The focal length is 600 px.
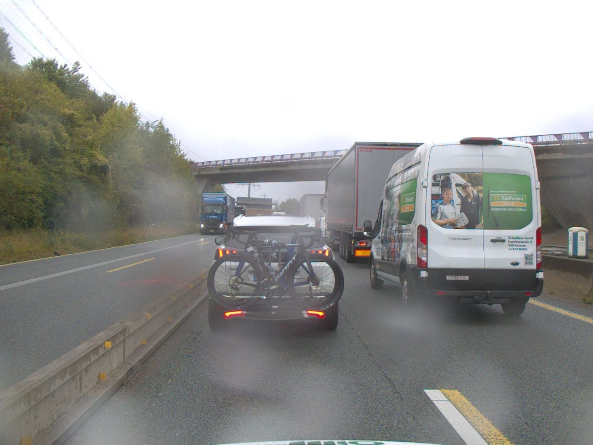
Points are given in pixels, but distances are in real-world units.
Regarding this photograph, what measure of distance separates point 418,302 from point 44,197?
1025 inches

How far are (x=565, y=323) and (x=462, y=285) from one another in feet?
6.13

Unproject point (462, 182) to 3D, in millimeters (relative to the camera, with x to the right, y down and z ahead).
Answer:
(2507, -580, 8997)

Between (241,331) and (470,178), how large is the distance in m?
4.28

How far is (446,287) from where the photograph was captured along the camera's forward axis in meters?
8.94

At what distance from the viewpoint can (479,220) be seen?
354 inches

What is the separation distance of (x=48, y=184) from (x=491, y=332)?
2791 centimetres

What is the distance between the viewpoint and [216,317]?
7000 mm

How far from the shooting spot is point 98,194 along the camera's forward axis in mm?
35145

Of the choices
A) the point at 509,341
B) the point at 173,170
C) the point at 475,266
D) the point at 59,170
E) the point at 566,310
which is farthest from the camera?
the point at 173,170

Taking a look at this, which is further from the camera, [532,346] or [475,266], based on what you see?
[475,266]

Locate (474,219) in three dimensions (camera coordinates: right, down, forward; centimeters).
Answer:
(269, -4, 899)

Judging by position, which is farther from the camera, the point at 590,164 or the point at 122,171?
the point at 590,164

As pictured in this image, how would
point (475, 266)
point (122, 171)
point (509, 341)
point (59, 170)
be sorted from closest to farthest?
point (509, 341) → point (475, 266) → point (59, 170) → point (122, 171)

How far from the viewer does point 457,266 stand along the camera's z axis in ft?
29.4

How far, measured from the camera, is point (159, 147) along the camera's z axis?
2579 inches

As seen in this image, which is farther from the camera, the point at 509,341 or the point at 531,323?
the point at 531,323

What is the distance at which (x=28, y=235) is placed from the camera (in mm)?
27714

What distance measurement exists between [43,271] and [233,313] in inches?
461

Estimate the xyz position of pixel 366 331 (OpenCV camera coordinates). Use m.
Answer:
(0.97, 1.44, 8.28)

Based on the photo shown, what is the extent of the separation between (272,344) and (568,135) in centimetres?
5293

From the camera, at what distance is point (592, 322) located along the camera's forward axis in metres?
9.39

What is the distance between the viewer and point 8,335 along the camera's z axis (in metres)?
7.76
